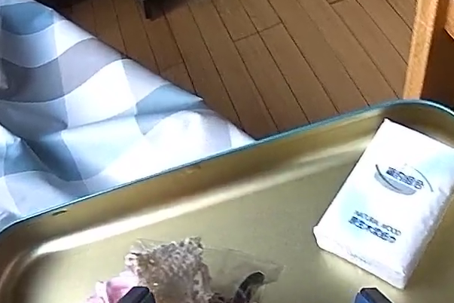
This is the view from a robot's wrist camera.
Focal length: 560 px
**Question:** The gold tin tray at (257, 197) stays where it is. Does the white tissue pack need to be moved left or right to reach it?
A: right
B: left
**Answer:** B: left

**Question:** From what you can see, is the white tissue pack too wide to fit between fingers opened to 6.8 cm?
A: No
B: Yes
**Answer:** A: No

